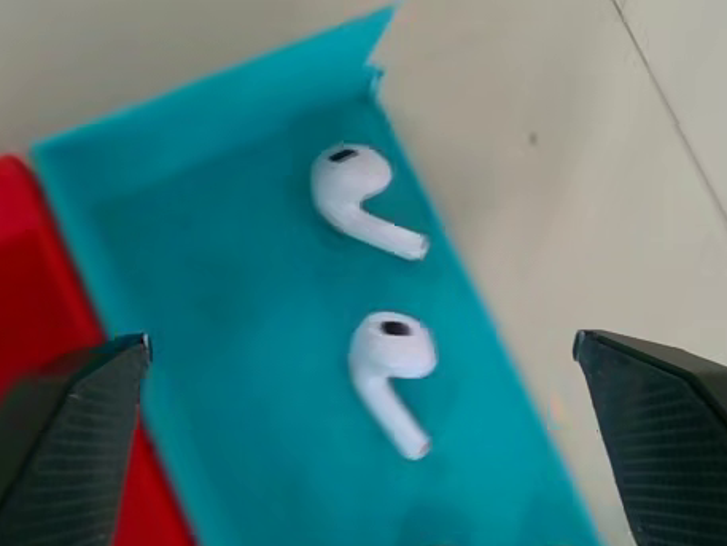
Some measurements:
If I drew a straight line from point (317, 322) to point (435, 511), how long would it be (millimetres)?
The vector from point (317, 322) to point (435, 511) has a length of 63 mm.
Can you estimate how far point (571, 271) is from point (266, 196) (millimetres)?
The distance separating point (266, 196) and point (571, 271) is roughly 97 mm.
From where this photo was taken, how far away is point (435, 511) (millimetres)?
From the viewpoint of this photo, point (435, 511) is 173 mm away.
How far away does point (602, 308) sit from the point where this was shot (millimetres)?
The picture puts point (602, 308) at a depth of 197 mm.
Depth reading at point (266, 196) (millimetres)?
Point (266, 196) lies at roughly 187 mm from the camera.
